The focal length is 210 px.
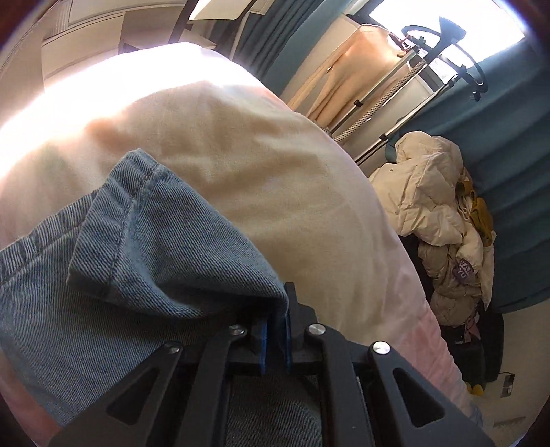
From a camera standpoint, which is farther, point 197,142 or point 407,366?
point 197,142

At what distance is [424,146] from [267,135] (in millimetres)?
768

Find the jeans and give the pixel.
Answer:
(144, 261)

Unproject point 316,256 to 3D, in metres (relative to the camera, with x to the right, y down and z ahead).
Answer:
(0.035, 0.018, 0.176)

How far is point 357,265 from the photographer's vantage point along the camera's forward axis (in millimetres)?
202

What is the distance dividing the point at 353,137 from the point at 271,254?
0.985m

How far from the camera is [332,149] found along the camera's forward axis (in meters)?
0.260

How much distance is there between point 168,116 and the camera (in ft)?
0.485

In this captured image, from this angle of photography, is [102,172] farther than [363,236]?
No

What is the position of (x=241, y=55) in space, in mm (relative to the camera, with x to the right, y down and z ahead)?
(-195, -1050, 893)

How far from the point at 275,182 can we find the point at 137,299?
0.146 m

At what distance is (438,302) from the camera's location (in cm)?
69.1

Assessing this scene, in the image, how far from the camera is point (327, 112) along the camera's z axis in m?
0.836

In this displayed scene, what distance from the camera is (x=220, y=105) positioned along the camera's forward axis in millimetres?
176

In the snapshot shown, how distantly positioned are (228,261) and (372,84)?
0.974 m

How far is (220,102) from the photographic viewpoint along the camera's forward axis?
0.581ft

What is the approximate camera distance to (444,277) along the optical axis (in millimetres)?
630

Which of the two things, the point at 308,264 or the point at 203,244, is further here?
the point at 308,264
